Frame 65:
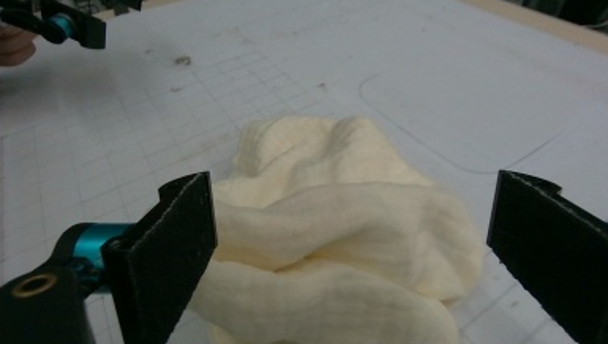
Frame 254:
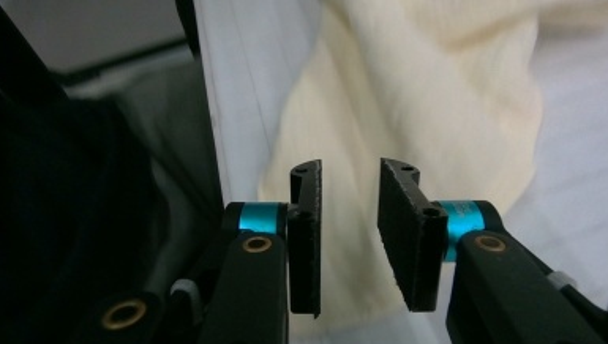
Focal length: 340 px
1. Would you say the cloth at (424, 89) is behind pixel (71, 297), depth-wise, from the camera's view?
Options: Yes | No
No
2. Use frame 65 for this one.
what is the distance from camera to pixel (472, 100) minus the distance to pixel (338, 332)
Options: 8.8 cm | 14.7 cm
14.7 cm
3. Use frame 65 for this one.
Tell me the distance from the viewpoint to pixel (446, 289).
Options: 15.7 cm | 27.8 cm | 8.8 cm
15.7 cm
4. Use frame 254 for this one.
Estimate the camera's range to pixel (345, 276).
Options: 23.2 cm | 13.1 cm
13.1 cm
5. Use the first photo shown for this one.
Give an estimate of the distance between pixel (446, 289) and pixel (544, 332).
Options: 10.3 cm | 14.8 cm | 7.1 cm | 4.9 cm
4.9 cm
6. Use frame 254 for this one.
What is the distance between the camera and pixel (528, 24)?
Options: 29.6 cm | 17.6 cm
17.6 cm
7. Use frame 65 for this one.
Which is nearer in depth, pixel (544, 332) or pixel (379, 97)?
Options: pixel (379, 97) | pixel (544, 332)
pixel (544, 332)
